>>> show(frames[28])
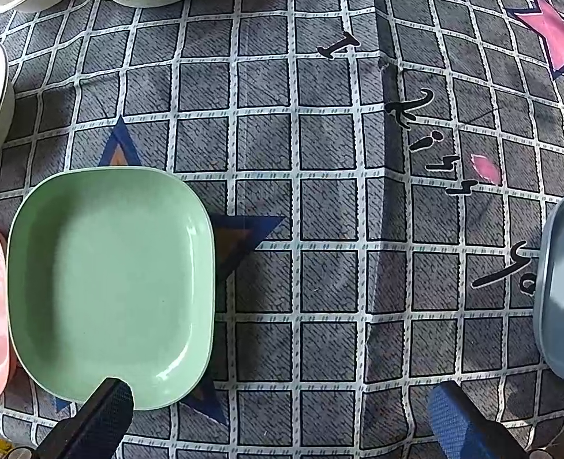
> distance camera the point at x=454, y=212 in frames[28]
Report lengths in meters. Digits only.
0.24
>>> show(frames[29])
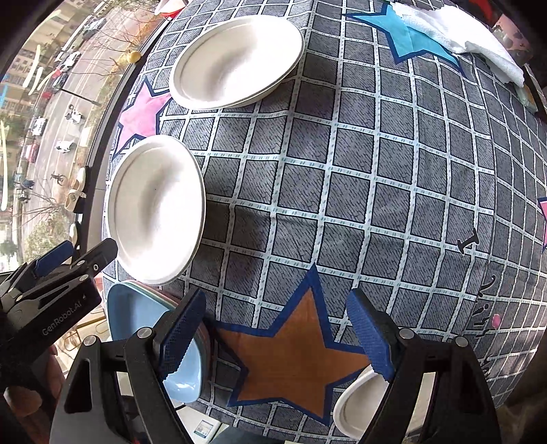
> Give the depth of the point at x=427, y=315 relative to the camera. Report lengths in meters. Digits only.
0.17
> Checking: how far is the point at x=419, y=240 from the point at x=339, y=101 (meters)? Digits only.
0.17
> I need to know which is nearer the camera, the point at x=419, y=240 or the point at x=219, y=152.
point at x=419, y=240
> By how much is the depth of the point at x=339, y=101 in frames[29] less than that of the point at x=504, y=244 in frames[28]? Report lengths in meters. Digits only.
0.05
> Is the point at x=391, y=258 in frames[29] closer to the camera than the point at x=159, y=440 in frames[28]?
yes
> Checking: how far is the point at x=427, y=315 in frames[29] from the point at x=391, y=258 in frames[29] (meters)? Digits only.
0.09
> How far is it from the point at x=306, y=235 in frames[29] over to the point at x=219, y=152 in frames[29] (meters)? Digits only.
0.13
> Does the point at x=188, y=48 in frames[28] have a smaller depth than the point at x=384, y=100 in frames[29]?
no
